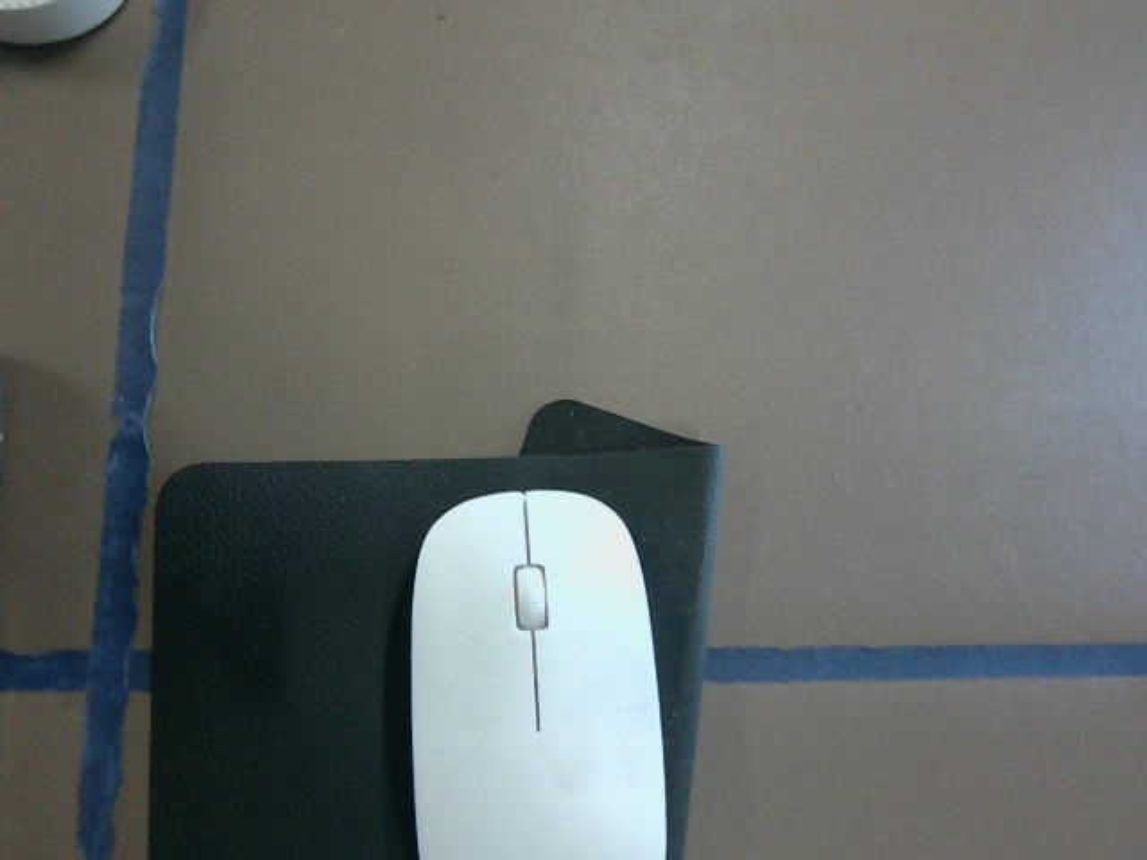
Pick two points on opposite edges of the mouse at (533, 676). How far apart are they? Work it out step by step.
True size ≈ 5.8 cm
Opposite edges: (411, 681), (655, 672)
Apparent size = √((655 − 411)² + (681 − 672)²) = 244 px
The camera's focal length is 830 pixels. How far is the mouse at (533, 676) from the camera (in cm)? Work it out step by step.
Depth = focal length × true size ÷ apparent size = 830 × 5.8 ÷ 244 = 19.7 cm
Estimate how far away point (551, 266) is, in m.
0.24
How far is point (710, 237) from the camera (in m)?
0.25
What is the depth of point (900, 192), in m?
0.27
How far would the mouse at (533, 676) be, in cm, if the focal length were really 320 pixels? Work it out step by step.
Depth = focal length × true size ÷ apparent size = 320 × 5.8 ÷ 244 = 7.6 cm
